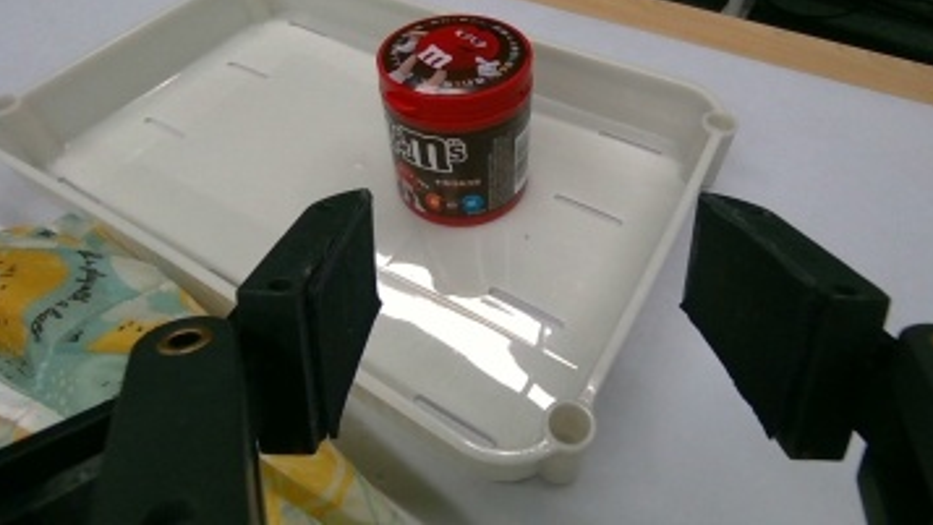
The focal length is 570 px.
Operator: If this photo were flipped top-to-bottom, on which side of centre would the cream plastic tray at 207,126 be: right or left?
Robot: left
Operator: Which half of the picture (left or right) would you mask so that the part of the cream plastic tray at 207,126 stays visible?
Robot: right
